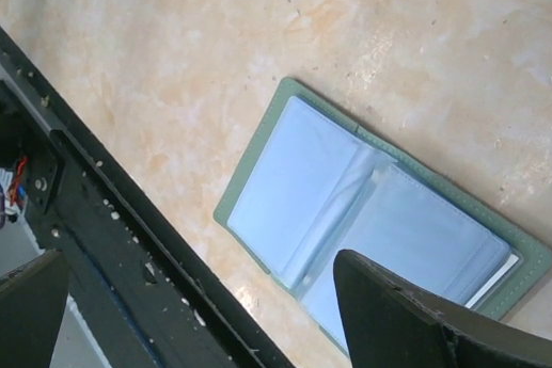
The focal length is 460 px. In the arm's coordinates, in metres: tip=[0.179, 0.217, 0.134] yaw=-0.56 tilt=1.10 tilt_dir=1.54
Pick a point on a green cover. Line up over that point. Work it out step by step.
Green cover: at (537, 258)
Spot straight below the gripper: (364, 238)
Error right in the picture ≈ 0.072 m
Error up in the picture ≈ -0.004 m
Picture right, in the arm's axes = (cos(yaw), sin(yaw)) = (cos(-0.56), sin(-0.56)) = (0.847, -0.531)
Picture up, in the arm's axes = (-sin(yaw), cos(yaw)) = (0.531, 0.847)
Move = error right × picture right + error up × picture up = 0.072 × (0.847, -0.531) + (-0.004) × (0.531, 0.847) = (0.059, -0.042) m
Goal = tip + move = (0.179, 0.217) + (0.059, -0.042) = (0.238, 0.175) m
Distance to move = √(0.059² + (-0.042)²) = 0.072 m
Lined up to begin with (within 0.02 m)? 0.072 ≥ 0.02, so no
